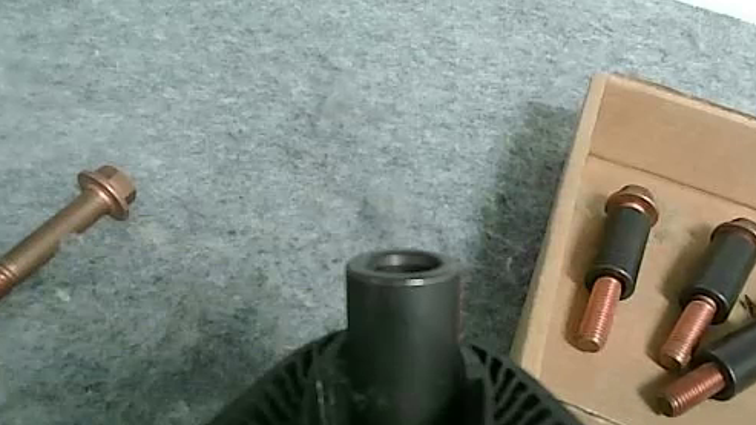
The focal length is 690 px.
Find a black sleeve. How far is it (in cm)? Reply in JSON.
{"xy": [404, 298], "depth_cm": 10.7}
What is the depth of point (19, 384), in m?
0.191
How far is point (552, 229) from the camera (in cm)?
21.3
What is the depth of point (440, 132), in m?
0.296
